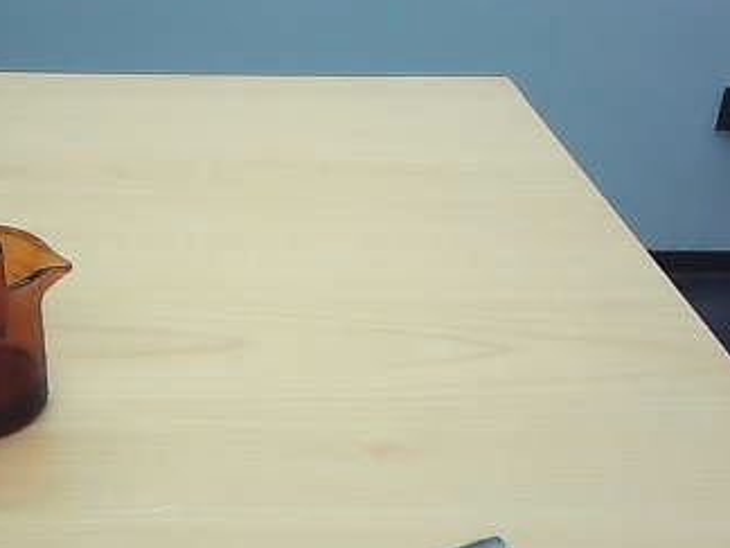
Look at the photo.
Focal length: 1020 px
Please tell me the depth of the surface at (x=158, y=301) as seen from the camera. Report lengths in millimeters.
456
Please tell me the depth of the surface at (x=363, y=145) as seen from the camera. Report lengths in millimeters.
643
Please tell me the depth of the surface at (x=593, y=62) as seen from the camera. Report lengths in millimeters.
1941
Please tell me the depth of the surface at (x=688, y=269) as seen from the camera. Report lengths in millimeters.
2212
